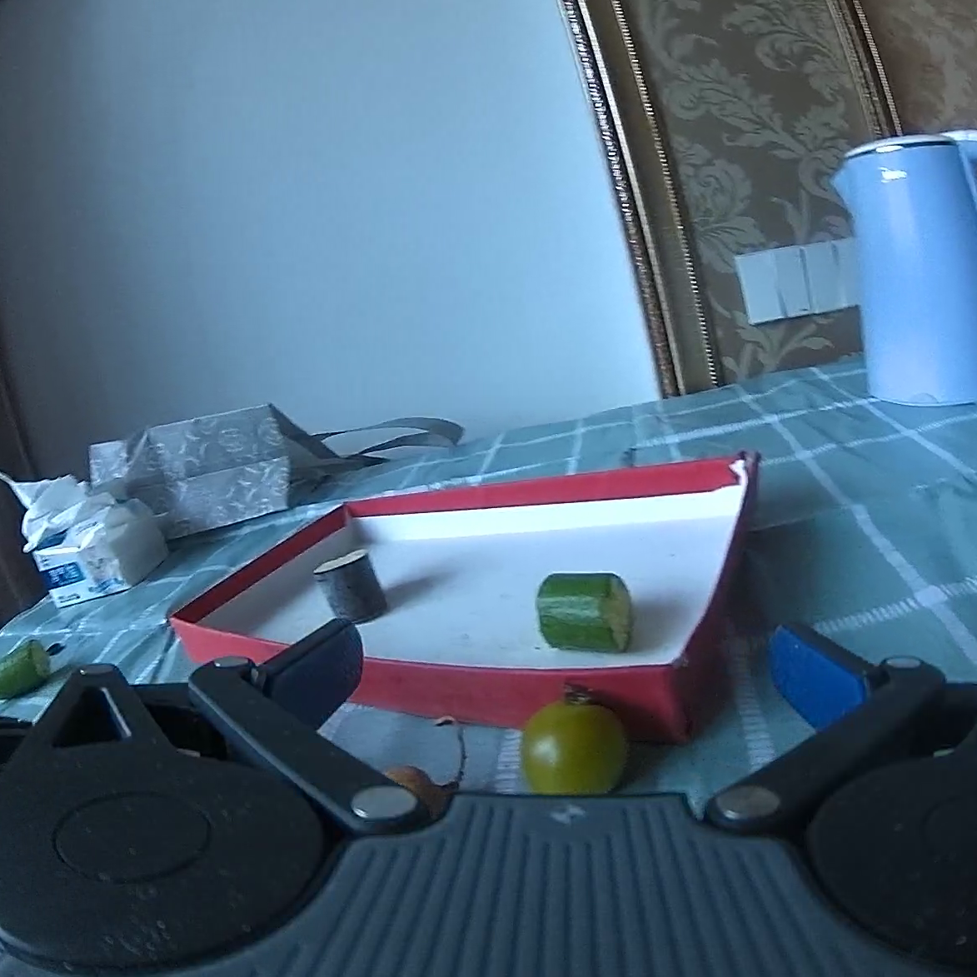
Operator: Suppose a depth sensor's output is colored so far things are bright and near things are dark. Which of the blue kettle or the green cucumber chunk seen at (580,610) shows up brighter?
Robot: the blue kettle
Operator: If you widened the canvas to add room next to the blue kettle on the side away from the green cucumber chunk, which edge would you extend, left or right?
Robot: right
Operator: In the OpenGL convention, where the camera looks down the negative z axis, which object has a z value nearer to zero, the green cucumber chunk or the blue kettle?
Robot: the green cucumber chunk
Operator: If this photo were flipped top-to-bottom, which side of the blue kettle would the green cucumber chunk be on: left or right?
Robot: left
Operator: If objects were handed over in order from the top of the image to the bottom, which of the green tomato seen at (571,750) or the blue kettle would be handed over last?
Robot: the green tomato
